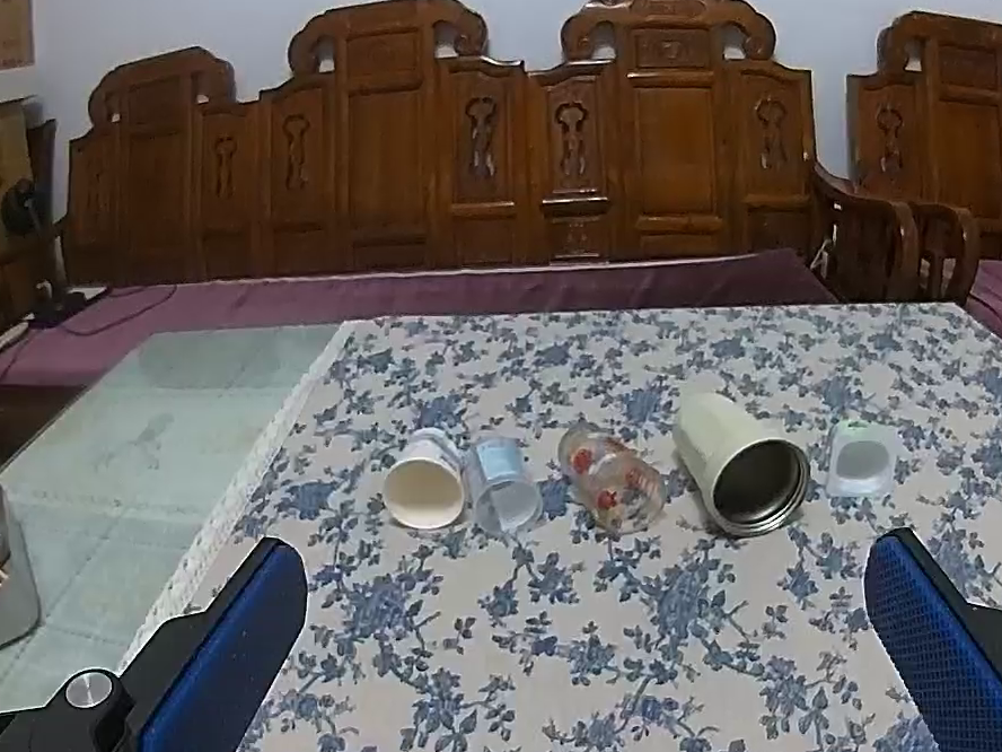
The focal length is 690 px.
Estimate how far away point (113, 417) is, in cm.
77.7
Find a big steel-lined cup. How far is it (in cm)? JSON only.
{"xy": [747, 471], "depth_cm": 56.2}
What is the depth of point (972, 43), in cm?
152.8
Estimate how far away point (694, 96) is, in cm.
160.4
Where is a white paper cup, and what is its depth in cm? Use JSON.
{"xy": [421, 491], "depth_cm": 57.8}
